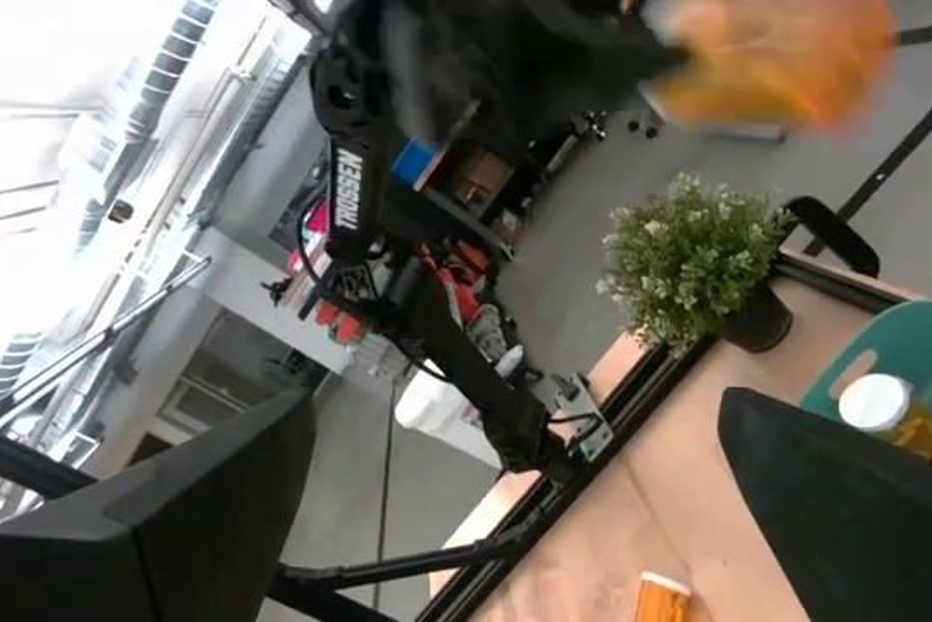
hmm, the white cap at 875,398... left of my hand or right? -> Compared with the jaws, the white cap at 875,398 is off to the right.
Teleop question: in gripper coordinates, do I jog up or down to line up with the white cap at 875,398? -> In the gripper's frame, the vertical direction toward the white cap at 875,398 is down.
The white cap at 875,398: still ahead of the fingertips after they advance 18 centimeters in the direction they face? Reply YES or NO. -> YES.
